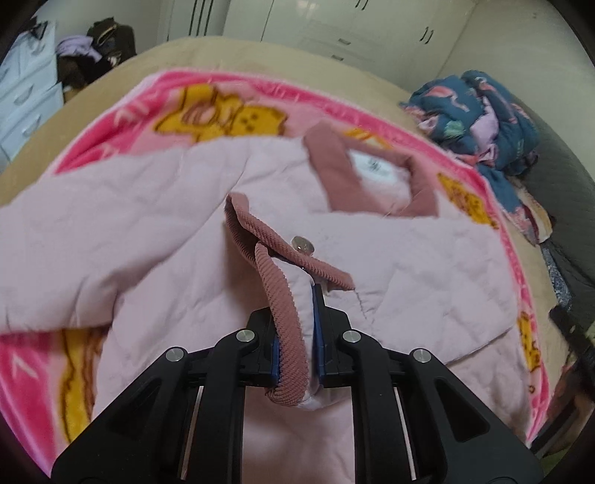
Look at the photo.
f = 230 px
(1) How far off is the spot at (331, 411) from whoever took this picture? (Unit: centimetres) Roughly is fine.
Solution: The depth is 13 centimetres.
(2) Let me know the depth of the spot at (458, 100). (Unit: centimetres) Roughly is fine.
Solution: Estimated at 69 centimetres.
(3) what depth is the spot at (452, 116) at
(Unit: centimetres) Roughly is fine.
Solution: Approximately 64 centimetres.
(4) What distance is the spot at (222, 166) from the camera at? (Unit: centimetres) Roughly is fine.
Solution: It's about 22 centimetres away.
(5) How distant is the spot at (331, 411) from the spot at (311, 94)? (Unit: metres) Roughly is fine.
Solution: Approximately 0.60 metres.
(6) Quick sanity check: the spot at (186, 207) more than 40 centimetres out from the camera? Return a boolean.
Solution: False
